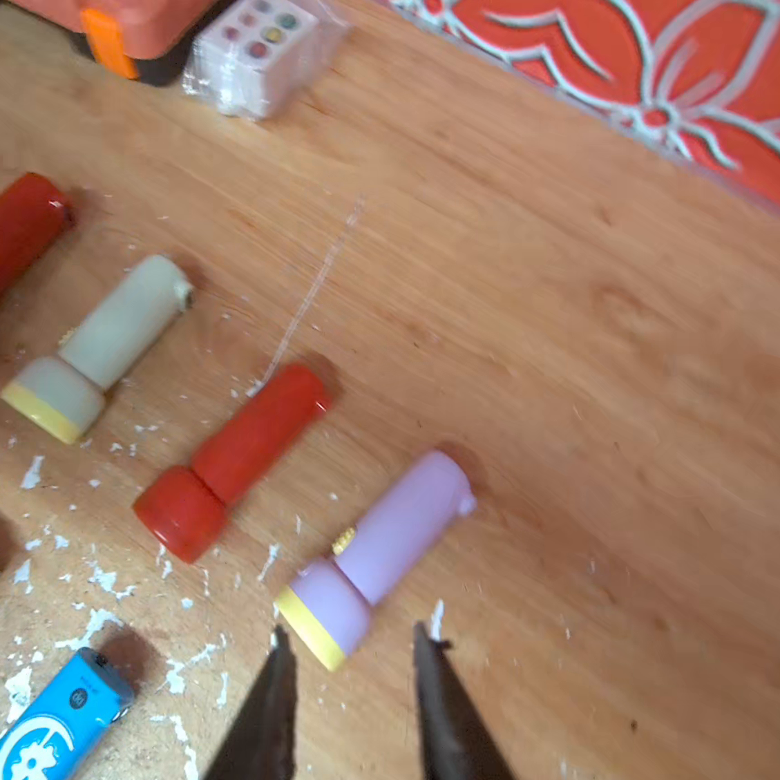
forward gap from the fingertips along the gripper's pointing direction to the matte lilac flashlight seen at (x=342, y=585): 11 cm
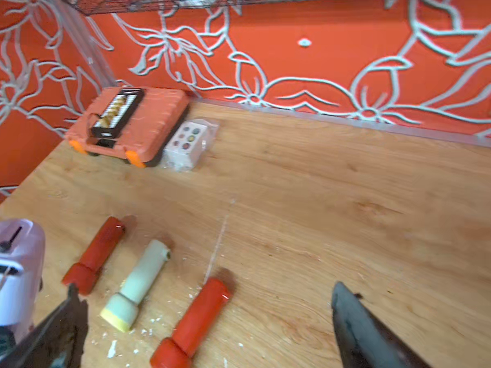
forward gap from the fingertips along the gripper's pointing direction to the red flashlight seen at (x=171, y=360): 13 cm
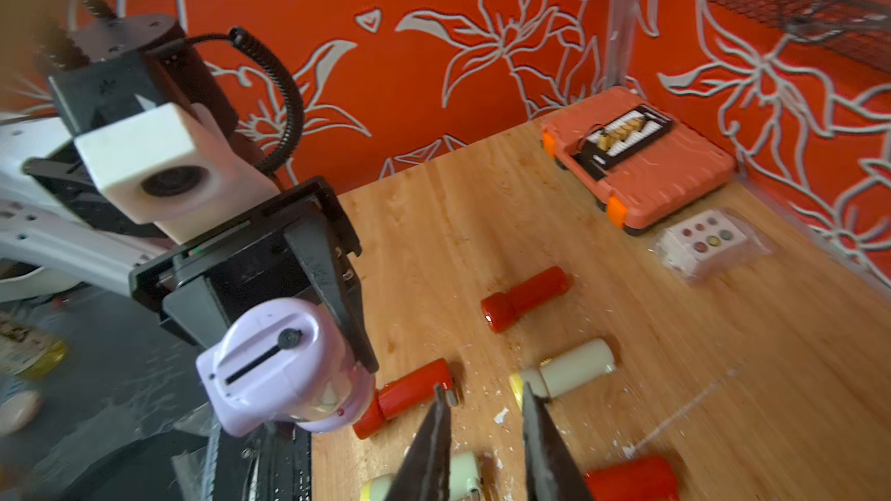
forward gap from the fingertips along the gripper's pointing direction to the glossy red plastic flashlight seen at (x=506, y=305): 30 cm
